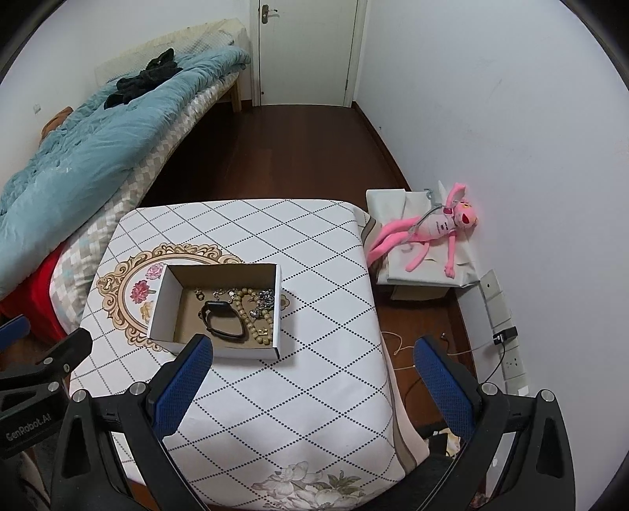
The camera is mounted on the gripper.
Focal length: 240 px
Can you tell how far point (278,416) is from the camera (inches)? 11.1
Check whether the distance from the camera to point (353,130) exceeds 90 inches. No
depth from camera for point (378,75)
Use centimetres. 126.1
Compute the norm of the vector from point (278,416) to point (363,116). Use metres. 2.091
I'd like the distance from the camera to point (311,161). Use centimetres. 134.9
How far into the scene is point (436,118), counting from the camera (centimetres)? 78.8
